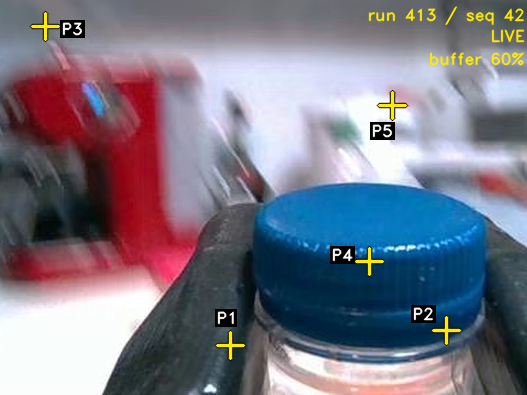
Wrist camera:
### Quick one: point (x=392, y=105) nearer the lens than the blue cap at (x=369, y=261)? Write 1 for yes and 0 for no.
0

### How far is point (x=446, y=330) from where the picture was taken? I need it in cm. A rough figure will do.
6

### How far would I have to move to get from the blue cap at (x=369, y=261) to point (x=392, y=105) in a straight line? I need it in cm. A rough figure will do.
83

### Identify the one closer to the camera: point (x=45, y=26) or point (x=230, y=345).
point (x=230, y=345)

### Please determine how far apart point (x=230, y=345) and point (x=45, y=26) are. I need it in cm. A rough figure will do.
93

